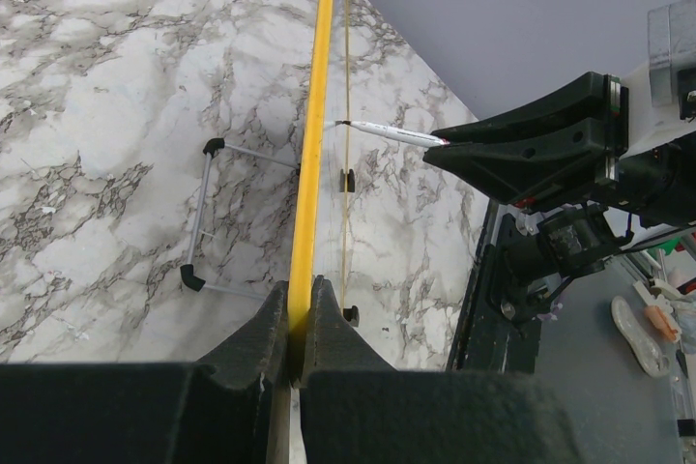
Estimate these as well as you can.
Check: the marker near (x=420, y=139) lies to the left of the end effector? no
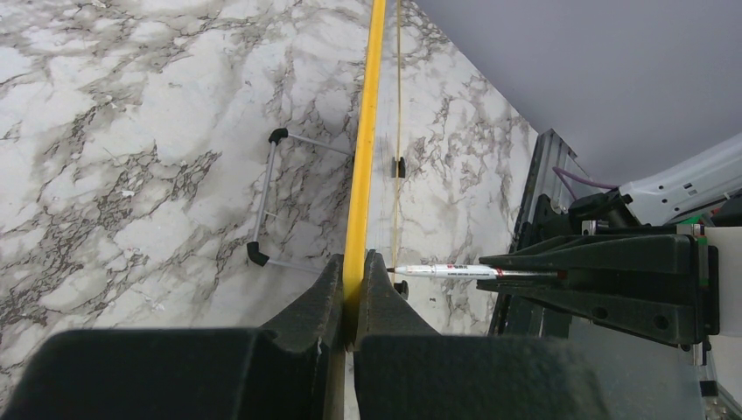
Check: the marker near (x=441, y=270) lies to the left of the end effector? no
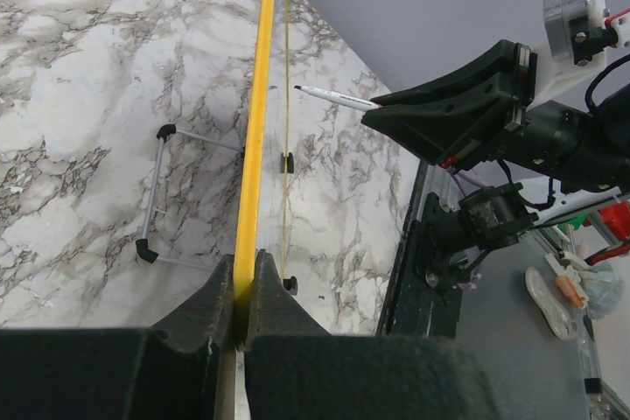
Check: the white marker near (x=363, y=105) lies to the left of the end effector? no
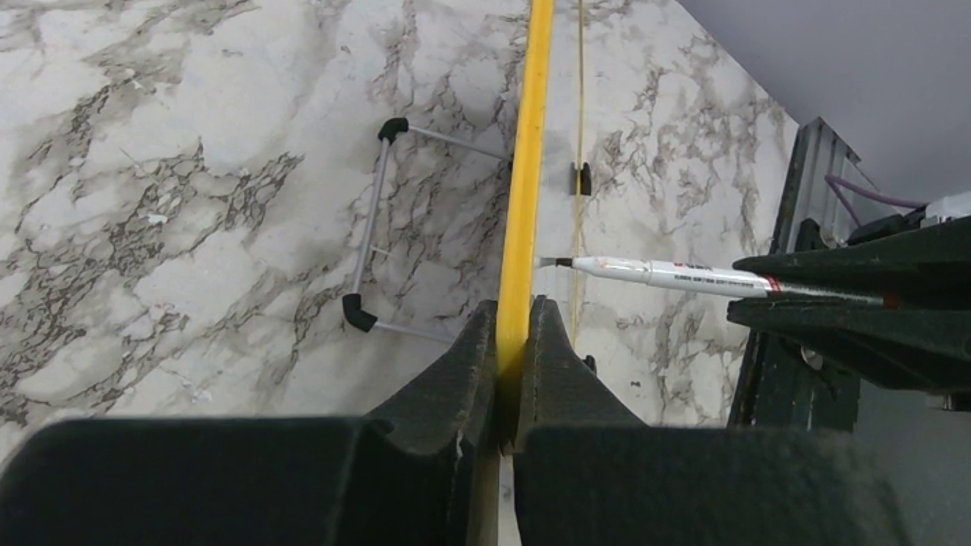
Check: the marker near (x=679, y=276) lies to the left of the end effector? no
